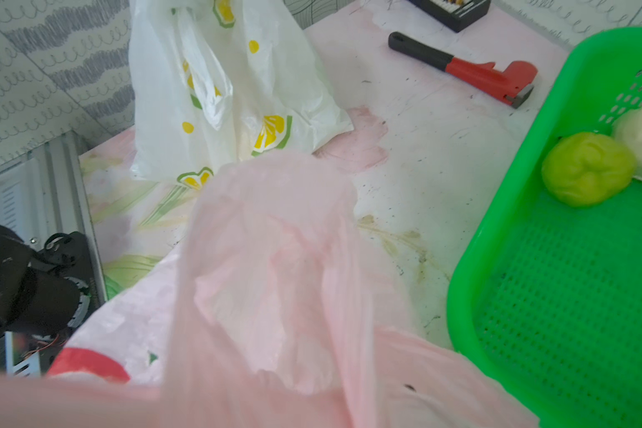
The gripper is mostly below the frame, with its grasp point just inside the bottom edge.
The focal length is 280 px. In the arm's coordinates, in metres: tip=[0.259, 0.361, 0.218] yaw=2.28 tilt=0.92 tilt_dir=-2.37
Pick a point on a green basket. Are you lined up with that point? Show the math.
Green basket: at (590, 298)
Where the gripper would land if it went straight down: (347, 397)
Error right in the image ≈ 0.242 m
Error up in the image ≈ 0.085 m
Image right, in the arm's axes = (cos(yaw), sin(yaw)) = (cos(2.28), sin(2.28)) = (-0.651, 0.759)
Image up, in the arm's axes = (-sin(yaw), cos(yaw)) = (-0.759, -0.651)
Move = error right × image right + error up × image up = 0.242 × (-0.651, 0.759) + 0.085 × (-0.759, -0.651) = (-0.222, 0.128) m
New position = tip + move = (0.259, 0.361) + (-0.222, 0.128) = (0.037, 0.489) m
Distance to move = √((-0.222)² + 0.128²) = 0.256 m
Lined up (within 0.02 m)? 0.256 ≥ 0.02, so no
